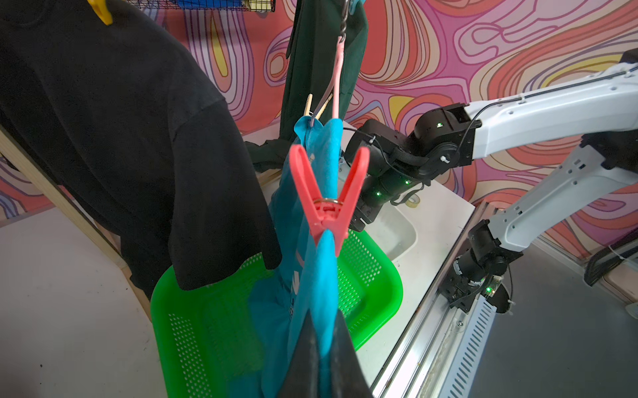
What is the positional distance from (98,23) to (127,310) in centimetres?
43.3

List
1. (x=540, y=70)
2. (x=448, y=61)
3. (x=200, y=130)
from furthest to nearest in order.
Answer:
(x=448, y=61), (x=540, y=70), (x=200, y=130)

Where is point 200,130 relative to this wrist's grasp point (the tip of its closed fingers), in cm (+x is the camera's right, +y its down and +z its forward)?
(-9.3, -9.8, 7.7)

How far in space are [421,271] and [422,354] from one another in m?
0.17

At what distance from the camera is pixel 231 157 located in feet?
0.64

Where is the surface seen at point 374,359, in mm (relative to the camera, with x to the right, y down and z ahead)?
(101, 282, 409)

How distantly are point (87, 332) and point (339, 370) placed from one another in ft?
1.74

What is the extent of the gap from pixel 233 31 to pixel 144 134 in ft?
1.77

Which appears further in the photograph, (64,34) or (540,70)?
(540,70)

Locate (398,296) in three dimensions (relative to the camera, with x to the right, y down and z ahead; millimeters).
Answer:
(137, 164, 387)

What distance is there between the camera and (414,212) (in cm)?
65.9

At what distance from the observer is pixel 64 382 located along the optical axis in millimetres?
330

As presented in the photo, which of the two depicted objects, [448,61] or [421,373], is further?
[448,61]

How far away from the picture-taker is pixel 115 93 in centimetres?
20.0

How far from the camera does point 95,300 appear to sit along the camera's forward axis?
1.319 ft

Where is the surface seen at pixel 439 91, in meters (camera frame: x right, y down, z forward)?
(0.373, -0.305, 0.696)

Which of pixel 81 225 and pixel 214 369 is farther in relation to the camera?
pixel 214 369

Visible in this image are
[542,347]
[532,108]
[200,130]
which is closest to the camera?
[200,130]

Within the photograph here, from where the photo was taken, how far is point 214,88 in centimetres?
16.1

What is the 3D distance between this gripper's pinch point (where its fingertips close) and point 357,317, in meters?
0.38

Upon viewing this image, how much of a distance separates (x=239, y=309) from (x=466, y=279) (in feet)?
1.64

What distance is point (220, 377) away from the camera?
35.5cm

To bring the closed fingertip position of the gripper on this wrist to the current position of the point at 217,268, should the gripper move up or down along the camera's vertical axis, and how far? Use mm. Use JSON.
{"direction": "down", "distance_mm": 33}

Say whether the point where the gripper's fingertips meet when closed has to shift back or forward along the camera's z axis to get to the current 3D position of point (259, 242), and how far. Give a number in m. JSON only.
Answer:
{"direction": "forward", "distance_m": 0.186}

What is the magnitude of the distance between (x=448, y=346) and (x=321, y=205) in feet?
1.67

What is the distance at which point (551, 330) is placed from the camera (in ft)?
1.60

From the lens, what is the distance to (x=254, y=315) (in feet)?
1.34
